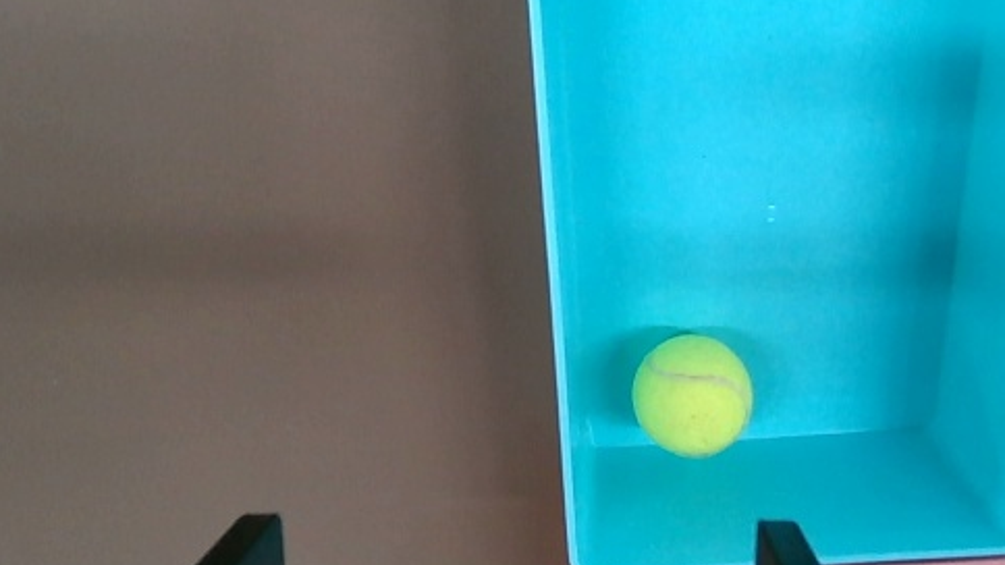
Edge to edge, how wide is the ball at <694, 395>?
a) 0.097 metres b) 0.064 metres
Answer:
b
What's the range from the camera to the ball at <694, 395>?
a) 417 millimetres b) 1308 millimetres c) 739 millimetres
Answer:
a
